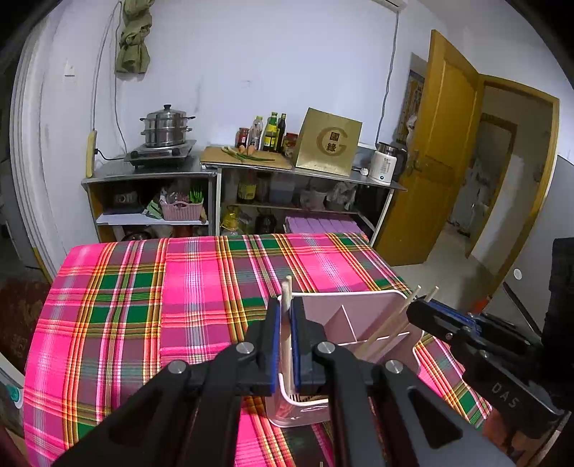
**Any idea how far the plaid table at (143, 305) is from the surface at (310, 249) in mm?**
374 mm

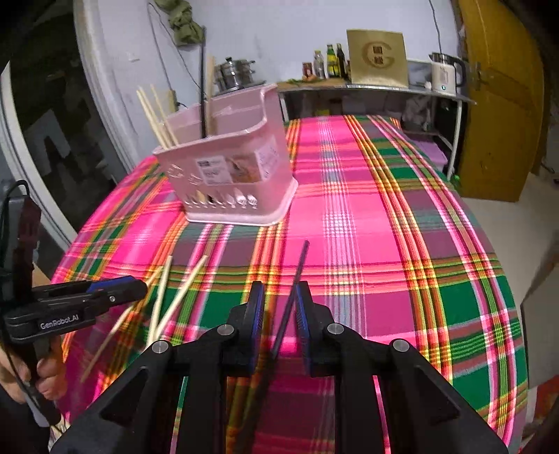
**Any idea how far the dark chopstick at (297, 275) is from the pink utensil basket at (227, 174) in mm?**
120 mm

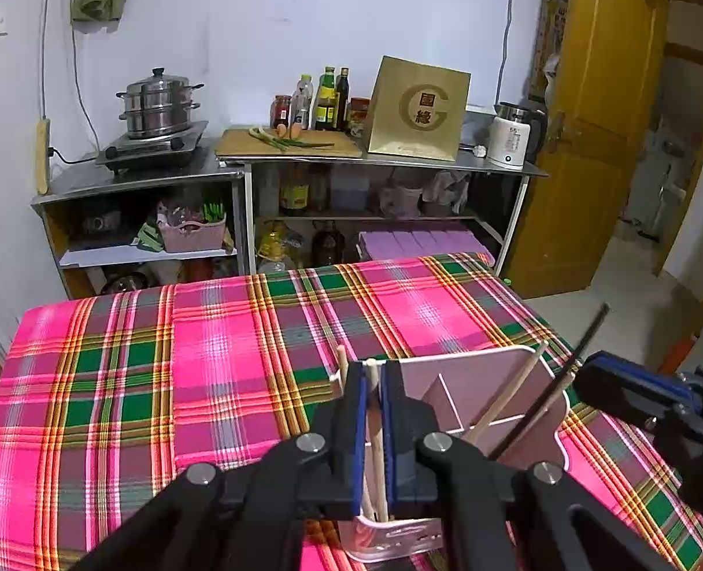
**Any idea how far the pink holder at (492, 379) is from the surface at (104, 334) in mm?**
445 mm

